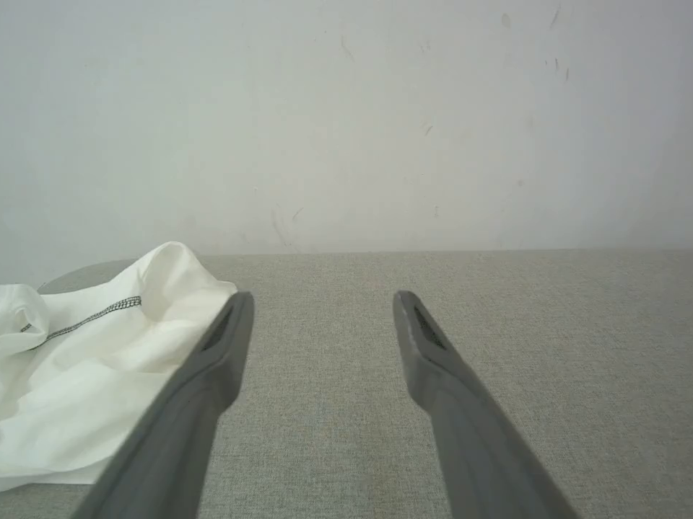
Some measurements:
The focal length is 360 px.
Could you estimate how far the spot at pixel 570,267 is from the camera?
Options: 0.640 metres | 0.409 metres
0.409 metres
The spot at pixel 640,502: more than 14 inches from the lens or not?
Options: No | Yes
No
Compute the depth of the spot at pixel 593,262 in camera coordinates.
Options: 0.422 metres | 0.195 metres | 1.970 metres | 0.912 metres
0.422 metres
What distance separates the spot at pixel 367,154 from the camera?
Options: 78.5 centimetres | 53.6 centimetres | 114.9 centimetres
53.6 centimetres
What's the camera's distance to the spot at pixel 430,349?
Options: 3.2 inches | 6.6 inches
3.2 inches
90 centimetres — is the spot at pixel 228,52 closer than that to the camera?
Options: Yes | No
Yes
